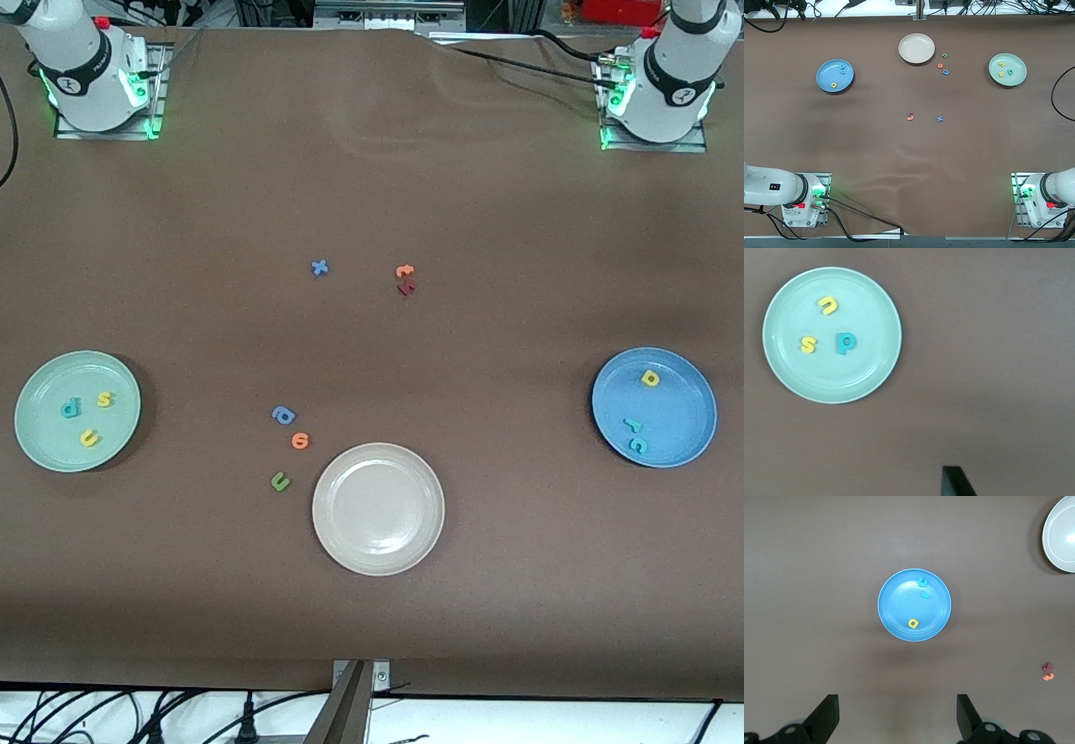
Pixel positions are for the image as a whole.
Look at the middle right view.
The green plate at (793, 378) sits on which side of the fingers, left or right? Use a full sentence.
To center on the green plate at (793, 378), the arm must translate left.

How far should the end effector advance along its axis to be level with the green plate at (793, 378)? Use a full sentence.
The along-axis distance from the fingertips to the green plate at (793, 378) works out to 0.407 meters.

